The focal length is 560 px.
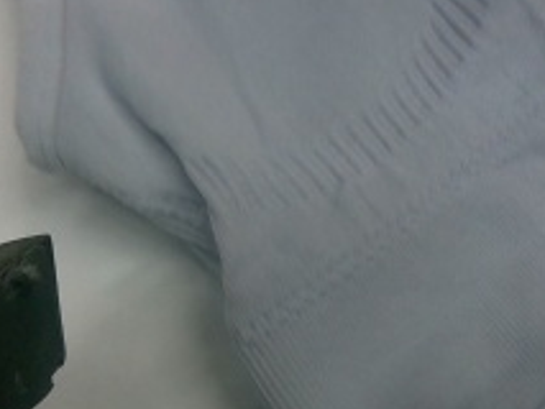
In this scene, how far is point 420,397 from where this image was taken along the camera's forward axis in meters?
0.125

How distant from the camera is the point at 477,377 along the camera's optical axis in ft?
0.433

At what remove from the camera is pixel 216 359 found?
14.2 centimetres

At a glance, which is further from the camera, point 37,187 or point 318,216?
point 37,187

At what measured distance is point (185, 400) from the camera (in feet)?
0.447

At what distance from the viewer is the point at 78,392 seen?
0.138 metres

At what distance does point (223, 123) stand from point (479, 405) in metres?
0.094

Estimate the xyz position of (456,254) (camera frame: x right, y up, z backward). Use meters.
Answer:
(0.047, -0.013, -0.141)

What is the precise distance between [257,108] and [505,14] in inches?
3.14

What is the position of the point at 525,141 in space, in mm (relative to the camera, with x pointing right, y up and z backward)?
(71, 17, -155)

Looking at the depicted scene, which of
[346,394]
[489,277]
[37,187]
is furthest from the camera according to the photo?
[37,187]

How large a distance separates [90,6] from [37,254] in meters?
0.099

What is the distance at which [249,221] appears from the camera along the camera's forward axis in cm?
13.1

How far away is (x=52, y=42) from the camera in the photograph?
0.151m

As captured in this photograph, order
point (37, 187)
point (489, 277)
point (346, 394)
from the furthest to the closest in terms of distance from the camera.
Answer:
point (37, 187), point (489, 277), point (346, 394)

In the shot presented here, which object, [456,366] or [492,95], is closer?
[456,366]

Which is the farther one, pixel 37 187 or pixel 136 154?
pixel 37 187

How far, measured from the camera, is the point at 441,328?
133 mm

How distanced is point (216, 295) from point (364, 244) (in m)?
0.044

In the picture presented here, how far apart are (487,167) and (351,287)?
5.4 cm

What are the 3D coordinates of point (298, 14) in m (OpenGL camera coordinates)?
(0.008, 0.056, -0.168)

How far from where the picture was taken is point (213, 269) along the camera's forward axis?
0.153m

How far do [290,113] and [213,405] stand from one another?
0.259 feet
